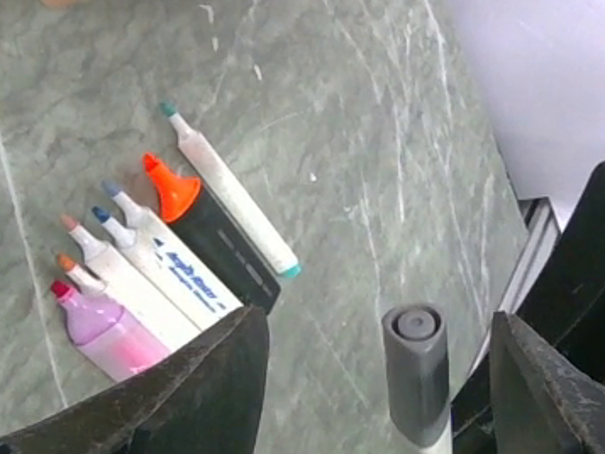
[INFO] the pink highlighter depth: 278 millimetres.
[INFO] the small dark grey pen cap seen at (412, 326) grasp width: 12 millimetres.
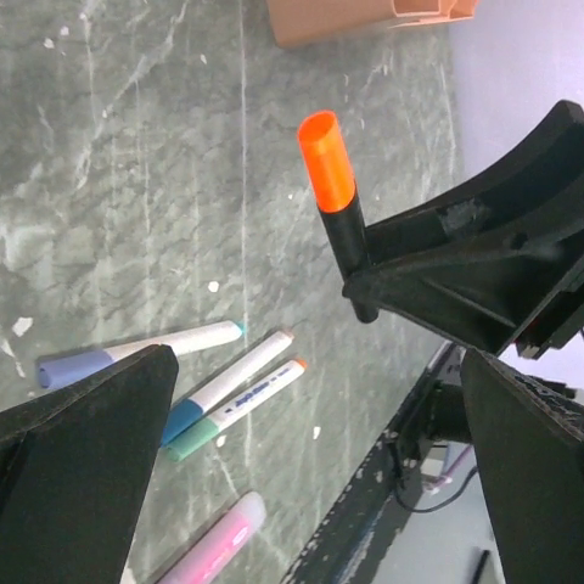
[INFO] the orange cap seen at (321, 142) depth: 202 millimetres.
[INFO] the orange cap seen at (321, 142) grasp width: 17 millimetres.
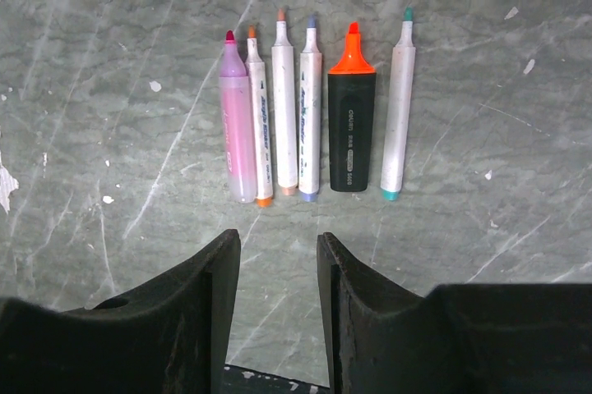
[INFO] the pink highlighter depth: 207 millimetres.
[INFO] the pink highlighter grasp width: 17 millimetres.
